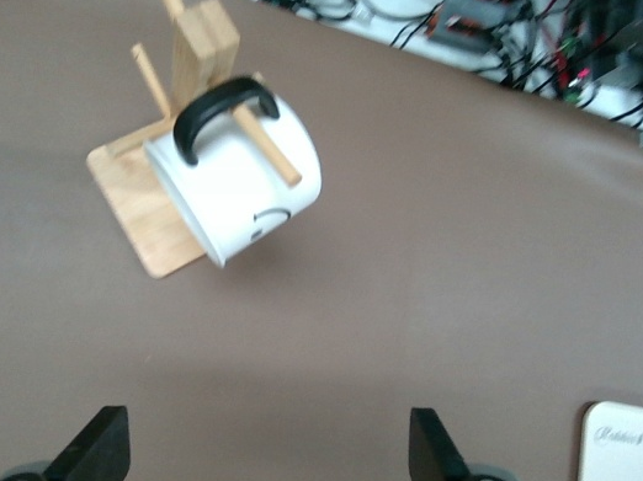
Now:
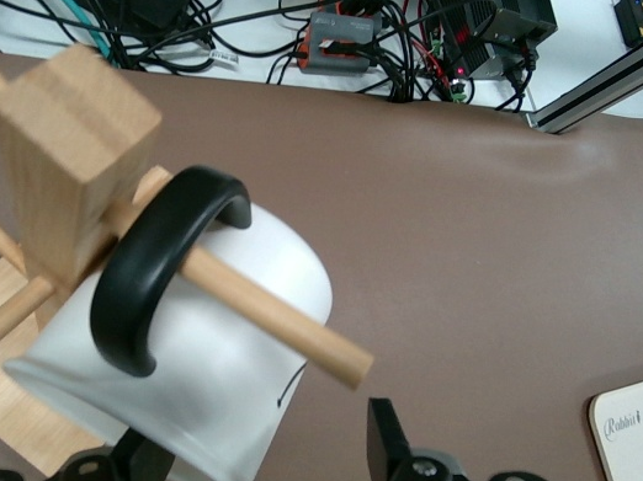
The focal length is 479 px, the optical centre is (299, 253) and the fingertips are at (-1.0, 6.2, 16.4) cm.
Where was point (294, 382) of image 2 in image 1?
[275, 215]
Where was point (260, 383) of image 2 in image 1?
[248, 194]
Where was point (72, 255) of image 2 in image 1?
[189, 99]
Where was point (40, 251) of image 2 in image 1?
[178, 98]
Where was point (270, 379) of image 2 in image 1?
[255, 196]
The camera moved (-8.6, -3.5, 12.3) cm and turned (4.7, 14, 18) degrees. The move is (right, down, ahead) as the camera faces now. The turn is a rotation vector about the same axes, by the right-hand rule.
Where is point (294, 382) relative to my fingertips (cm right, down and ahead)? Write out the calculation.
Same point in image 1: (275, 215)
Lens distortion: small
Without the rotation = (275, 215) rotated by (-4.7, -14, -18) degrees = (151, 282)
Disparity in x = 151 - 294 = -143 px
Pixels from centre = 151 - 299 = -148 px
Depth = (focal length * move right - pixels from centre * move ahead) / disparity = (479 * (-8.6) - (-148) * 12.3) / (-143) = (-4119.4 - (-1820.4)) / (-143) = -2299 / (-143) = 16.1 cm
Right of the camera = (x - centre x) * depth / focal length = (294 - 299) * 16.1 / 479 = -0.2 cm
Down from the camera = (y - centre y) * depth / focal length = (382 - 253) * 16.1 / 479 = 4.3 cm
Offset = (right, down, depth) - fingertips = (-0.2, 4.3, 16.1) - (-1.0, 6.2, 16.4) = (0.8, -1.9, -0.3) cm
Between the fingers? no
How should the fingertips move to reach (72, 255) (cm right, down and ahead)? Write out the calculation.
Same point in image 1: (189, 99)
Lens distortion: small
Without the rotation = (189, 99) rotated by (-4.7, -14, -18) degrees = (20, 191)
Disparity in y = 191 - 255 = -64 px
Pixels from centre = 191 - 253 = -62 px
Depth = (focal length * move down - pixels from centre * move ahead) / disparity = (479 * (-3.5) - (-62) * 12.3) / (-64) = (-1676.5 - (-762.6)) / (-64) = -913.9 / (-64) = 14.3 cm
Right of the camera = (x - centre x) * depth / focal length = (72 - 299) * 14.3 / 479 = -6.8 cm
Down from the camera = (y - centre y) * depth / focal length = (255 - 253) * 14.3 / 479 = 0.1 cm
Offset = (right, down, depth) - fingertips = (-6.8, 0.1, 14.3) - (-1.0, 6.2, 16.4) = (-5.8, -6.1, -2.1) cm
Between the fingers? no
